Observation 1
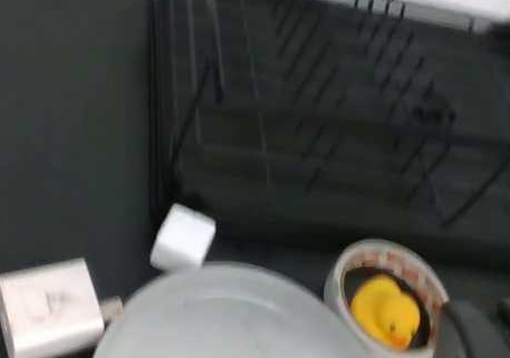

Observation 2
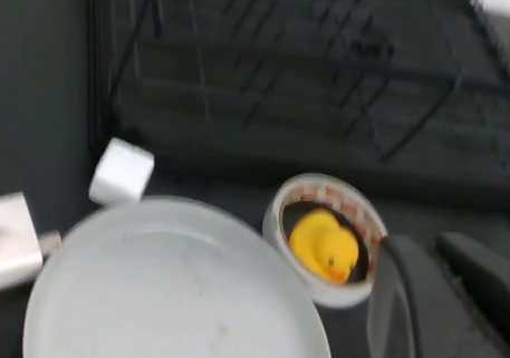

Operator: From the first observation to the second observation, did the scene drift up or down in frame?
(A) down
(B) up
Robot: B
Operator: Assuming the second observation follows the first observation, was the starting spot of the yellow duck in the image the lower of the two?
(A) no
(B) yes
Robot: B
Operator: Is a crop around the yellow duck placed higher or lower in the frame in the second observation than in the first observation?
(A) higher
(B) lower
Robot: A
